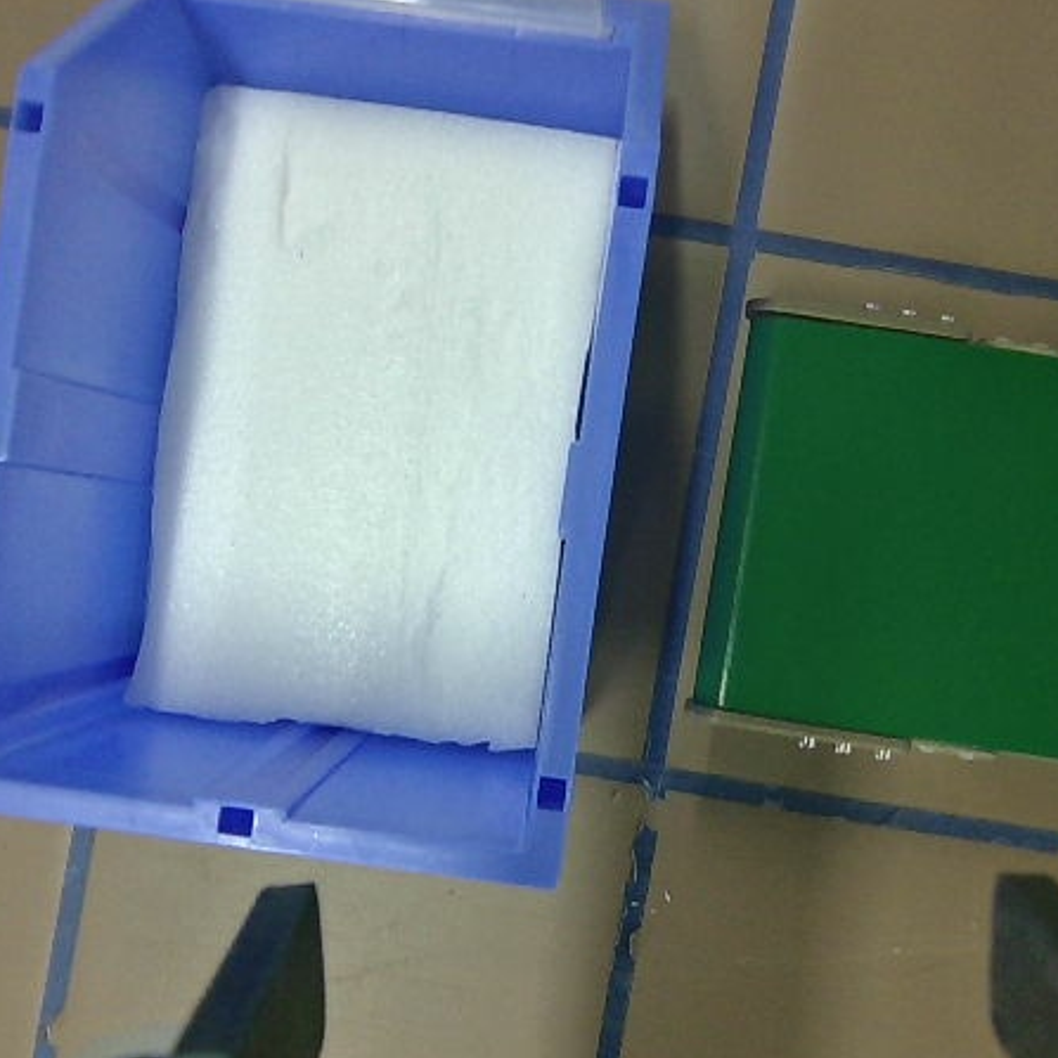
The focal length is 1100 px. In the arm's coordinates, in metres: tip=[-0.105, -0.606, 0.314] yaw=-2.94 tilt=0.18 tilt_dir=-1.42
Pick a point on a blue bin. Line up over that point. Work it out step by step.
Blue bin: at (31, 732)
Going straight down, the gripper lands at: (594, 694)
Offset right in the picture ~ -0.197 m
Offset up in the picture ~ 0.000 m
Picture right, in the arm's axes = (cos(yaw), sin(yaw)) = (cos(-2.94), sin(-2.94)) = (-0.980, -0.200)
Picture up, in the arm's axes = (-sin(yaw), cos(yaw)) = (0.200, -0.980)
Move = offset right * picture right + offset up * picture up = -0.197 * (-0.980, -0.200) + 0.000 * (0.200, -0.980) = (0.193, 0.039) m
Goal = tip + move = (-0.105, -0.606) + (0.193, 0.039) = (0.088, -0.567) m
Length of the move = sqrt(0.193**2 + 0.039**2) = 0.197 m
Lined up already (within 0.02 m)? 0.197 >= 0.02, so no
